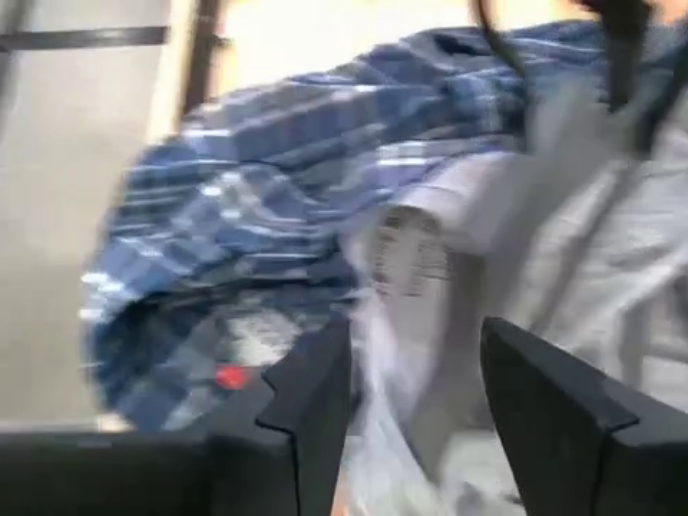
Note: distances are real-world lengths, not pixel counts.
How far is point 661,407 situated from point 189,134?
0.331 m

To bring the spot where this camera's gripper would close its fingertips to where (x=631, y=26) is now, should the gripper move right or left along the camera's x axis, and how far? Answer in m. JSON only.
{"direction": "right", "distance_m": 0.119}

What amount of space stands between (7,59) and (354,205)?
1.713 meters

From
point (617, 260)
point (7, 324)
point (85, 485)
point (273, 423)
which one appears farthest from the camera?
point (7, 324)

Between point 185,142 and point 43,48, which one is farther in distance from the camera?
point 43,48

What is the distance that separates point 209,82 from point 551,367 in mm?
401

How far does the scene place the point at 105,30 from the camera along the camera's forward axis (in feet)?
5.001

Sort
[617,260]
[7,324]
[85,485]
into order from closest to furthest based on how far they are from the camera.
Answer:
[85,485] < [617,260] < [7,324]

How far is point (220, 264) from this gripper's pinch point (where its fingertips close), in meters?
0.200

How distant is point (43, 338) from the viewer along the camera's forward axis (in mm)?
1164

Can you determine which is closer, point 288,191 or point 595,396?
point 595,396

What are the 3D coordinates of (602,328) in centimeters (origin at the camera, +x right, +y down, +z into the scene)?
(14.9, 4.1, 25.5)

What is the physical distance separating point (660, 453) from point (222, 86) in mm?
420

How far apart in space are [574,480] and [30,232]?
1.485 metres

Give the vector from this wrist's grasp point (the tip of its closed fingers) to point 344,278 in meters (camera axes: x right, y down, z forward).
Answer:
(-0.017, -0.006, 0.196)

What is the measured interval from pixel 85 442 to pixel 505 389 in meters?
0.075

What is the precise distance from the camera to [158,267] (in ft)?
0.905

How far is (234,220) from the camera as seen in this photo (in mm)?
315

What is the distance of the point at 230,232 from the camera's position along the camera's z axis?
30.7 cm

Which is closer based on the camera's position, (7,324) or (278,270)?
(278,270)

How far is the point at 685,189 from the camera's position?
266mm

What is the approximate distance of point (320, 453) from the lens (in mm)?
71

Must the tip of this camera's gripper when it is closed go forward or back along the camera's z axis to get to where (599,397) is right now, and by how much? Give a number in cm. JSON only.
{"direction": "back", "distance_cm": 4.4}

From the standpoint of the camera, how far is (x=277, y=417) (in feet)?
0.202

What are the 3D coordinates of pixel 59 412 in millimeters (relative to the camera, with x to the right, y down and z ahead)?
(-645, 351, 1095)

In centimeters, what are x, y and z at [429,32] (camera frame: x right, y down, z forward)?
(6.5, -17.1, 34.8)

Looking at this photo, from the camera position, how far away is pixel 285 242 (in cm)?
29.9
